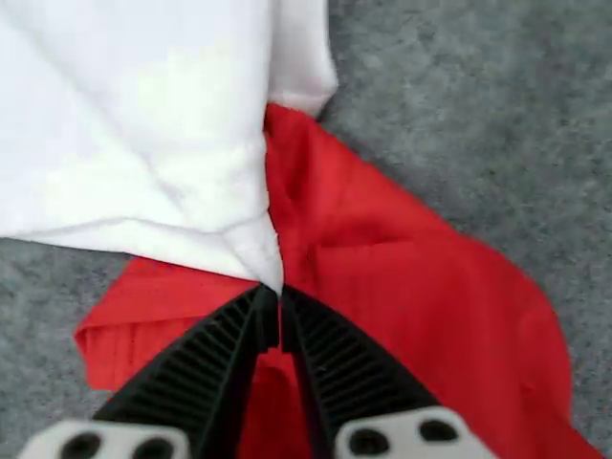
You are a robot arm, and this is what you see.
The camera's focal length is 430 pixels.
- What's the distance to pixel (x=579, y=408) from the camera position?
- 19.0 cm
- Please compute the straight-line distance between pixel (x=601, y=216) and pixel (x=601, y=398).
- 8.5 cm
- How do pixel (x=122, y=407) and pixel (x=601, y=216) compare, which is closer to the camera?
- Pixel (x=122, y=407)
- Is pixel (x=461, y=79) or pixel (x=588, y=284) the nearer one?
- Pixel (x=461, y=79)
